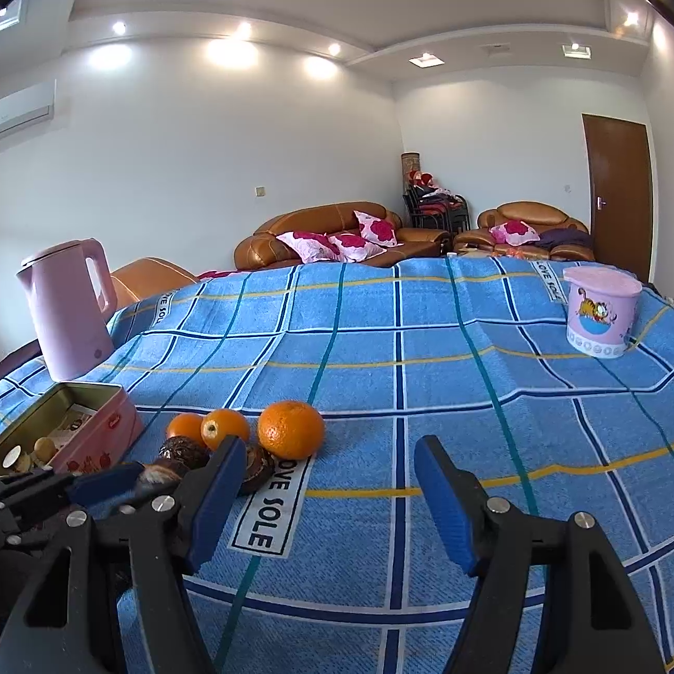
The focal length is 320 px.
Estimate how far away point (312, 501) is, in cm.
18.2
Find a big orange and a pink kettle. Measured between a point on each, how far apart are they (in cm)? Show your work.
Big orange: at (291, 429), depth ≈ 20.5 cm
Pink kettle: at (69, 319), depth ≈ 37.5 cm
Difference across the image ≈ 39.6 cm
Depth difference = 37.5 − 20.5 = 17.0 cm
Straight-line distance = √(difference across the image² + depth difference²) = √(39.6² + 17.0²) = 43.1 cm
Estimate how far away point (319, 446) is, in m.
0.211
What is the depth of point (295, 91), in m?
2.417
